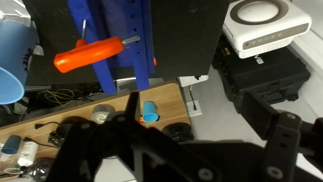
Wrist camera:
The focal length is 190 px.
What's the depth to the spot at (188, 138)?
Answer: 109.2 centimeters
Range to the spot at (7, 43)?
Answer: 26.9 centimeters
Tell me if the orange T-handle key at (88, 53) is nearer to the camera than 30 centimeters. Reply YES or NO.
Answer: YES
